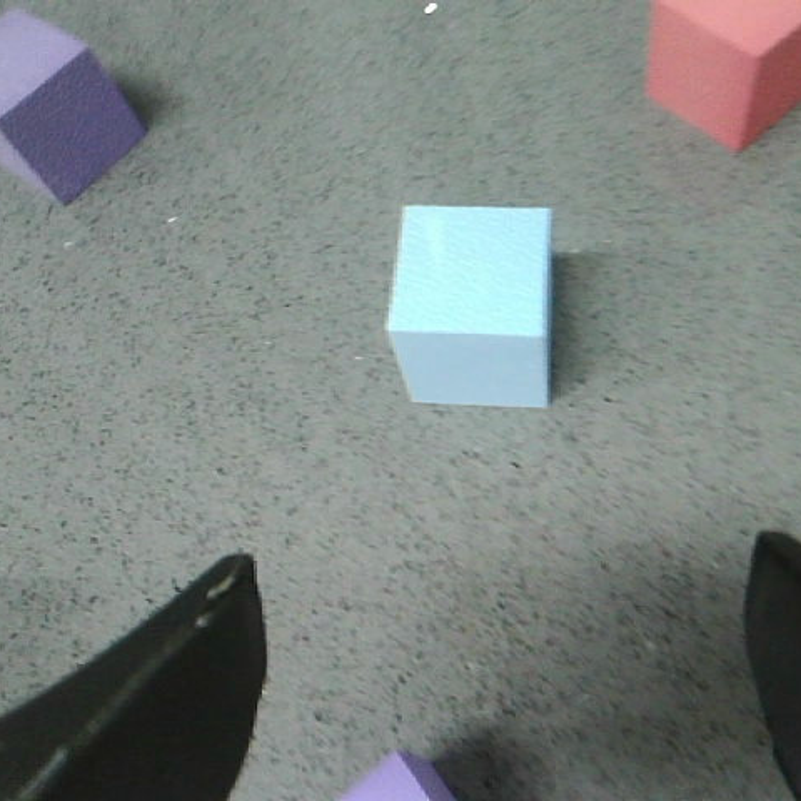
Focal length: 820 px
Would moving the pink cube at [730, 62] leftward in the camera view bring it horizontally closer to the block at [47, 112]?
Yes

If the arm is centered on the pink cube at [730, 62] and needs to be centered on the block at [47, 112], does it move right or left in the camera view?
Left

